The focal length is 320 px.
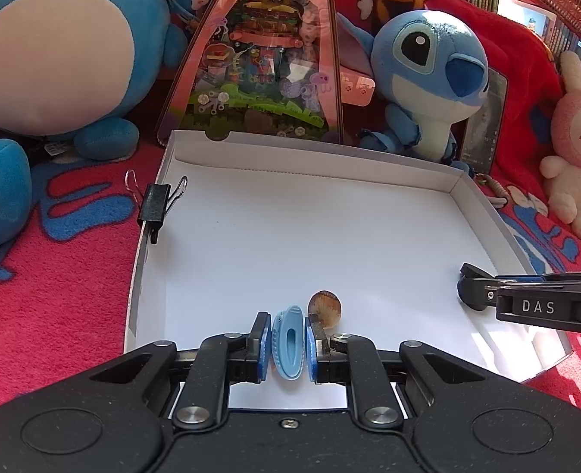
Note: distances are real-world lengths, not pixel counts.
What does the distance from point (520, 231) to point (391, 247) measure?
0.744 ft

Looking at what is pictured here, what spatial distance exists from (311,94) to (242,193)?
0.112m

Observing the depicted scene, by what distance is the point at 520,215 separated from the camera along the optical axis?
1.180 ft

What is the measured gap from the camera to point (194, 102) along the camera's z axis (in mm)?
261

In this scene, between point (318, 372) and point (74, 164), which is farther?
point (74, 164)

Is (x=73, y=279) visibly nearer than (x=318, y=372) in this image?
No

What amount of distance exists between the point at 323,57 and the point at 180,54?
0.124 metres

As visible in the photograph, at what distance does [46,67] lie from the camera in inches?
6.18

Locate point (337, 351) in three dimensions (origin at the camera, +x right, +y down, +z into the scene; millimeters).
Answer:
(15, 38, 101)

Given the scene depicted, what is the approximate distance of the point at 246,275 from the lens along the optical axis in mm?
195

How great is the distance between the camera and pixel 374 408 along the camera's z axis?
6.1 cm

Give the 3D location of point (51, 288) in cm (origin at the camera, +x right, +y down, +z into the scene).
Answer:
(-14.3, 3.0, 15.2)

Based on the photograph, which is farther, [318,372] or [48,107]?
[48,107]

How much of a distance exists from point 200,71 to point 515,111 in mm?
452

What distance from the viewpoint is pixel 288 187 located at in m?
0.267

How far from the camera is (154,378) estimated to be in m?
0.072

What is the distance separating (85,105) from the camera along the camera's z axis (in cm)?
20.0
